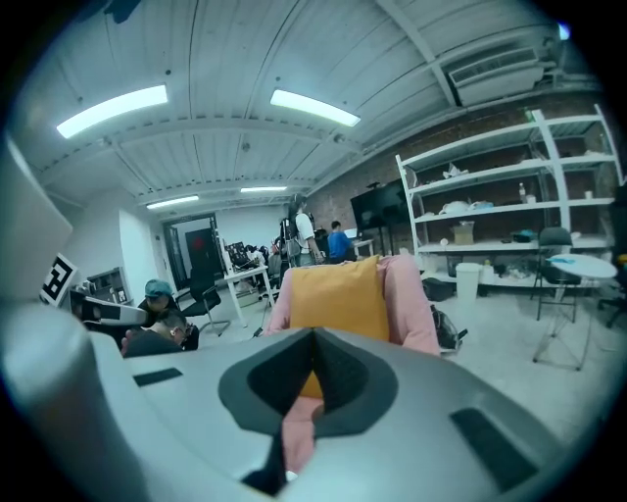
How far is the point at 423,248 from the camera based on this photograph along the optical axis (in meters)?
1.84

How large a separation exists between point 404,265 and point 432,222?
7.519ft

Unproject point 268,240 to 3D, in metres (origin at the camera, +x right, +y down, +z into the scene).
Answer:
(-1.687, -0.504, 5.188)

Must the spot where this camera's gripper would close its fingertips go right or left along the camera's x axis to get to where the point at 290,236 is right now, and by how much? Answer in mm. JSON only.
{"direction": "left", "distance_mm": 272}

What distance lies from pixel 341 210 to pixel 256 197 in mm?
2606

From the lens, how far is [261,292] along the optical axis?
3.17 metres

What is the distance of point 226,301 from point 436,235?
171.93 inches

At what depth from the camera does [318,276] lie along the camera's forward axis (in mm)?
577

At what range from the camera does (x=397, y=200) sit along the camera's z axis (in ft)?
7.11

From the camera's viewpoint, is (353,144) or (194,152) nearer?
(194,152)

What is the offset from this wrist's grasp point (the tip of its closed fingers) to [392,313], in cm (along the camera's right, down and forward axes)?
(28.6, 16.0, 37.3)

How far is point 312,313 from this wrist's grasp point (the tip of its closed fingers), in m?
0.42

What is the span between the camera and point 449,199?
1.76m

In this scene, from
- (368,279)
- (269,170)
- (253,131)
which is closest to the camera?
(368,279)

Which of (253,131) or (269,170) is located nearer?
(253,131)

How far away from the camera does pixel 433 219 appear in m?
1.67

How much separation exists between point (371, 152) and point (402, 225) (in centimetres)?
164.3

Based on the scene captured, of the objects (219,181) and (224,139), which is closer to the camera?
(224,139)

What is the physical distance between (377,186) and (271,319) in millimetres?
2824

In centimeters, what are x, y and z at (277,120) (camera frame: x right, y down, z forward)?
(-56.3, -201.0, 171.4)

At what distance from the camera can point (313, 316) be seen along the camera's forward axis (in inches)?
19.41

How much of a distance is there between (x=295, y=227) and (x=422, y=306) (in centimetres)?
146.0

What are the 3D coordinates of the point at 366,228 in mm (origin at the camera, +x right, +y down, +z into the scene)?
(1029, -515, 2837)

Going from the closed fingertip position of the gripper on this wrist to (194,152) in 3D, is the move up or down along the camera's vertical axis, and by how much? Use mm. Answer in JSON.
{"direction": "up", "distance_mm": 1765}

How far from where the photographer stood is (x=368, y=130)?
7.425ft

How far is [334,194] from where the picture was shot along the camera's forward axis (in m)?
3.92

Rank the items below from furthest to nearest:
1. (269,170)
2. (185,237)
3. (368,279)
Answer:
(185,237), (269,170), (368,279)
